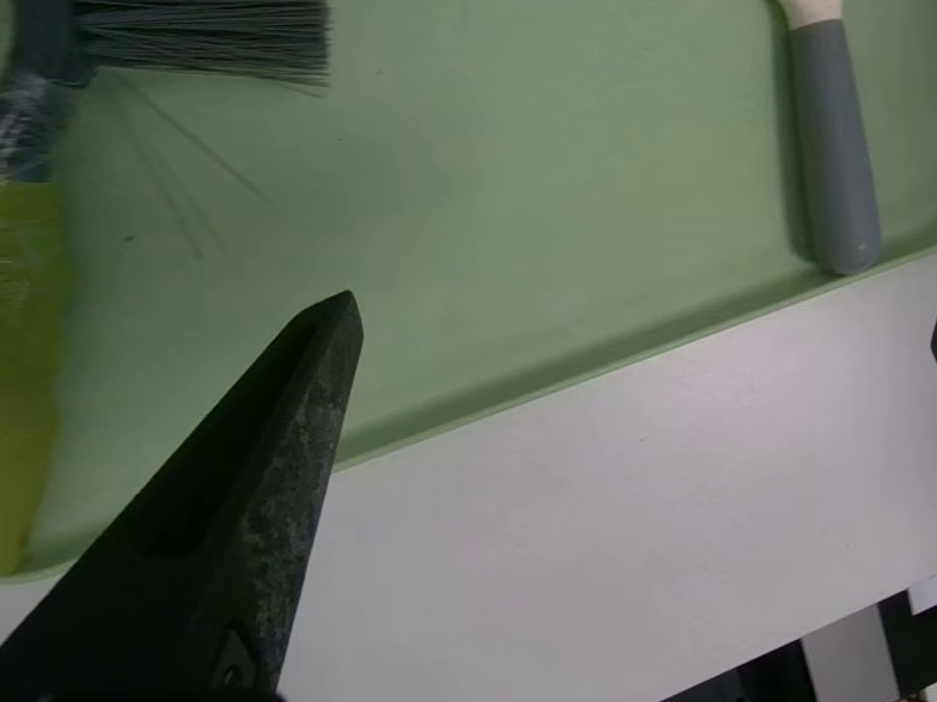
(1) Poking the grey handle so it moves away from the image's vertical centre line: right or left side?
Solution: Left
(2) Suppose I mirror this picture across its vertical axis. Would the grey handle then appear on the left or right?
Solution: Left
